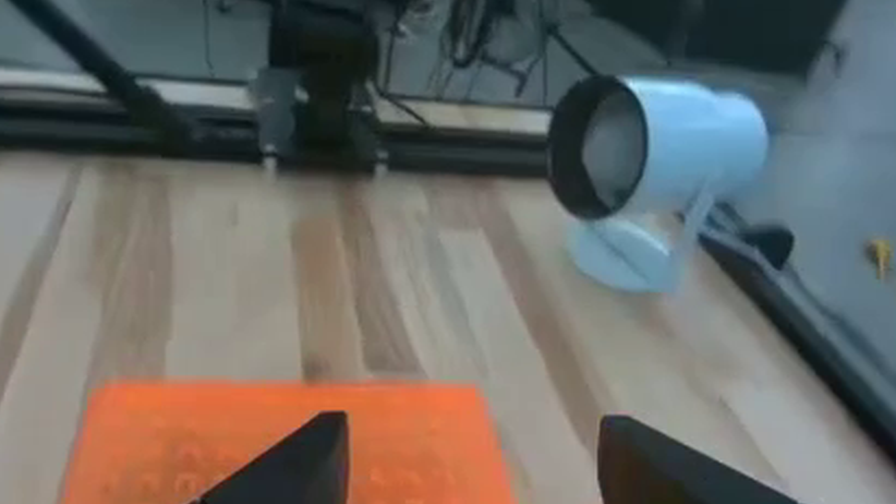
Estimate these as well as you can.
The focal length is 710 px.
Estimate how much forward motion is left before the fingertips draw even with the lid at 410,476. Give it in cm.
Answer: 19 centimetres
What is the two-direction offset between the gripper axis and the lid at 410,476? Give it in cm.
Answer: left by 1 centimetre / down by 13 centimetres
